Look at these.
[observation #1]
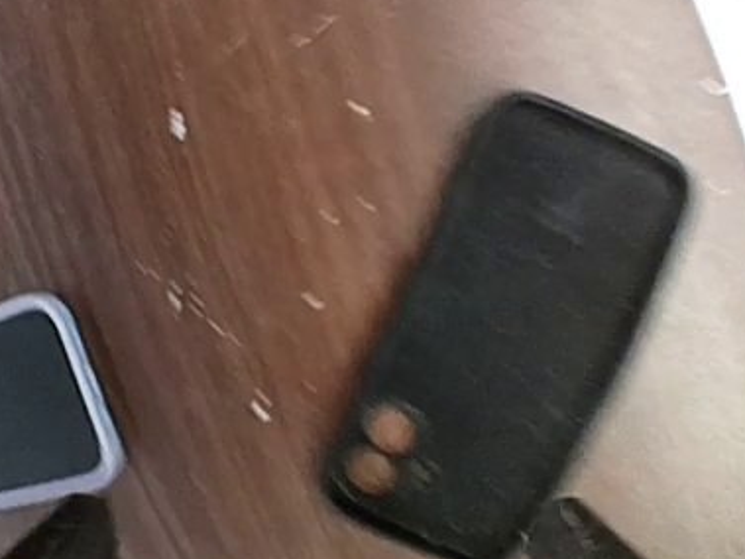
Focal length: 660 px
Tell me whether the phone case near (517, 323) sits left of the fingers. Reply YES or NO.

NO.

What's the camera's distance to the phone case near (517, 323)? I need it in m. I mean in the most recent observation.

It's 0.202m away.

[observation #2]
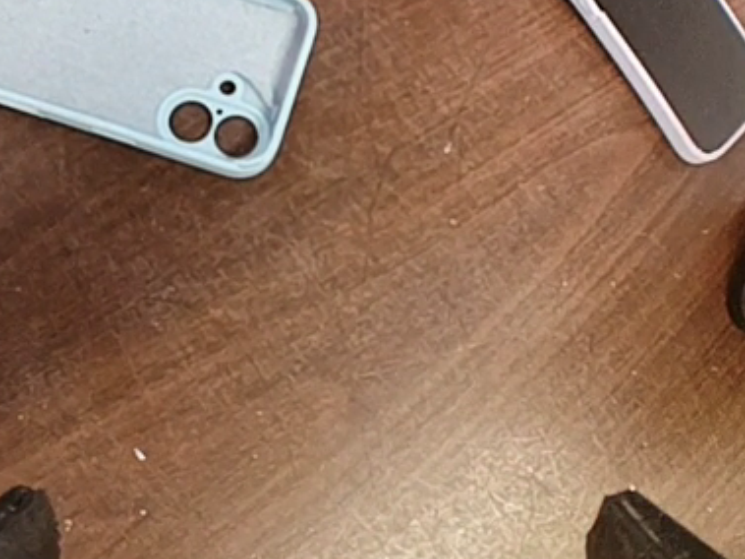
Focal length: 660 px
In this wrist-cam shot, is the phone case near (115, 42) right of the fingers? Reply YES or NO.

NO.

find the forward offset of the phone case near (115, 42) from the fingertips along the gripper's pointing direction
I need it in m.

Looks like 0.177m.

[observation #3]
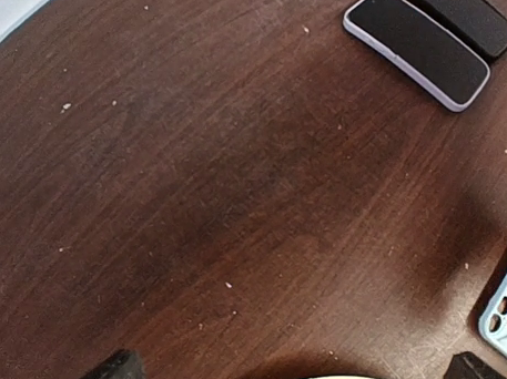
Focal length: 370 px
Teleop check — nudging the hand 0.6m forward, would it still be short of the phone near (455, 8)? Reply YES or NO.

NO.

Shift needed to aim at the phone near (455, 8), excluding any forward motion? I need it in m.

The offset is 0.178m right and 0.119m up.

